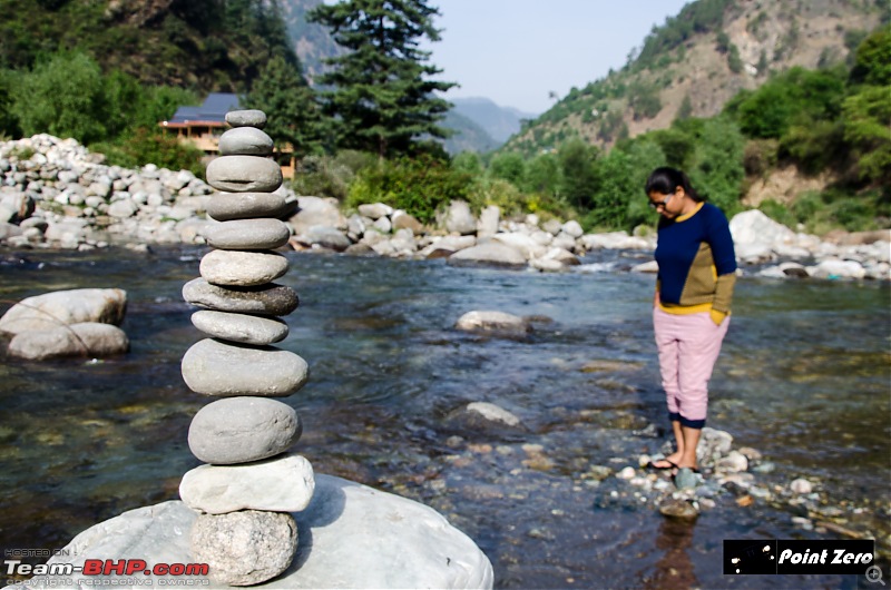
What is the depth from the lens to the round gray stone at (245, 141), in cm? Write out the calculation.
Edge pixels: (218, 143), (273, 142)
Physical size across the view ≈ 25.8 cm
Size in pixels = √((273 − 218)² + (143 − 142)²) = 55 px
Focal length ≈ 660 px
Depth = focal length × physical size / size in pixels = 660 × 25.8 / 55 = 309.6 cm
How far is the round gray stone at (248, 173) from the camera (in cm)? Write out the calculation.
Edge pixels: (206, 173), (281, 173)
Physical size across the view ≈ 35.6 cm
Size in pixels = 281 − 206 = 75 px
Depth = focal length × physical size / size in pixels = 660 × 35.6 / 75 = 313.3 cm
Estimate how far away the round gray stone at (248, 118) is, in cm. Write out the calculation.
Edge pixels: (225, 117), (266, 118)
Physical size across the view ≈ 19.9 cm
Size in pixels = √((266 − 225)² + (118 − 117)²) = 41 px
Depth = focal length × physical size / size in pixels = 660 × 19.9 / 41 = 320.3 cm
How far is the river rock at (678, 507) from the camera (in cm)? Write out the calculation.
Edge pixels: (658, 506), (699, 511)
Physical size across the view ≈ 28.5 cm
Size in pixels = √((699 − 658)² + (511 − 506)²) = 41 px
Depth = focal length × physical size / size in pixels = 660 × 28.5 / 41 = 458.8 cm
